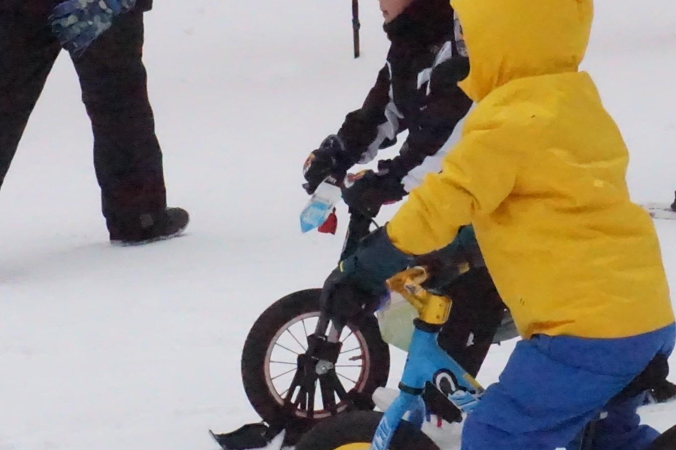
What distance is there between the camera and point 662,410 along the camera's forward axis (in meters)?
6.23

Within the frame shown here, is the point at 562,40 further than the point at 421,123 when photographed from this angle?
No

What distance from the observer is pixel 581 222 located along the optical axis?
4.38 metres

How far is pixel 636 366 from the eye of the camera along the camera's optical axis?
4.37 meters

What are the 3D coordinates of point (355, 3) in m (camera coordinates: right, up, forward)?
(0.08, 1.04, 14.30)

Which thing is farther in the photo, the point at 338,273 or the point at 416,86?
the point at 416,86

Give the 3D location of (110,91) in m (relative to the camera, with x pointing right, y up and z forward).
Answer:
(-0.71, 0.42, 9.56)

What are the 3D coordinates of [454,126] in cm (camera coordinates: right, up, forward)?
(24, 20, 621)

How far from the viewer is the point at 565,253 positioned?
4.37m

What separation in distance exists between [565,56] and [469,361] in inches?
54.3

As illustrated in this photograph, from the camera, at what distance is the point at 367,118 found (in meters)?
6.71

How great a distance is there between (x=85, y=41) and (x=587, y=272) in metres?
5.08

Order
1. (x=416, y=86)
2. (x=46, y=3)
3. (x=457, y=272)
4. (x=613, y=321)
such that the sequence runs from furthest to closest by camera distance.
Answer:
(x=46, y=3) → (x=416, y=86) → (x=457, y=272) → (x=613, y=321)

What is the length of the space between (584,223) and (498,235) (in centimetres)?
16

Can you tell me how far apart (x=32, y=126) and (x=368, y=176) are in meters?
8.33

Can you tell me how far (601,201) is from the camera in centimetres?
440

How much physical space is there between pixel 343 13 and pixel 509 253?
11.5m

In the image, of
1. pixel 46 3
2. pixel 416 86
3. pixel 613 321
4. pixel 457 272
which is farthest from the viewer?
pixel 46 3

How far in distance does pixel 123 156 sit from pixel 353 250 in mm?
4567

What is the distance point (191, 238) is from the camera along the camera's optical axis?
32.7ft

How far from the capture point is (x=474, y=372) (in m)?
5.95

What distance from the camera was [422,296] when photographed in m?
4.72

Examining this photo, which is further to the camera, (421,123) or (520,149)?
(421,123)
